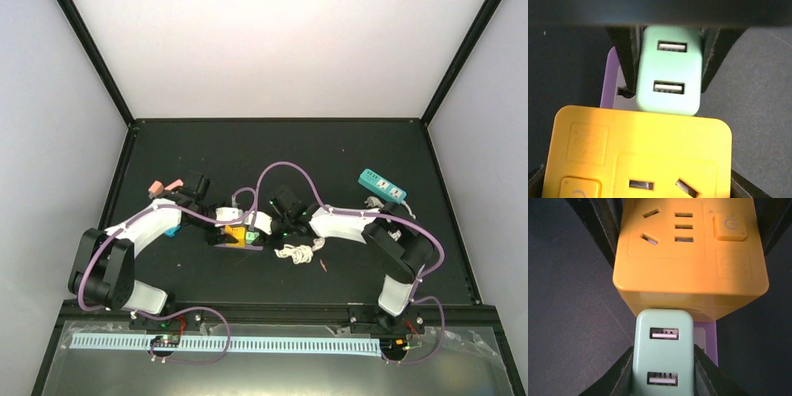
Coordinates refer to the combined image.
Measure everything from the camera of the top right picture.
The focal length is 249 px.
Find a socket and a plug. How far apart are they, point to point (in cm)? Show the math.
Socket: at (637, 177), depth ≈ 7.6 cm
Plug: at (669, 73), depth ≈ 10.0 cm
Offset across the image ≈ 3.7 cm
Depth offset = 10.0 − 7.6 = 2.4 cm
Distance = √(offset across the image² + depth offset²) = √(3.7² + 2.4²) = 4.4 cm
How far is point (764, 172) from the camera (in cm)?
16.1
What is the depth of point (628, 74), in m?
0.113
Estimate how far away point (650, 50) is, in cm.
10.3
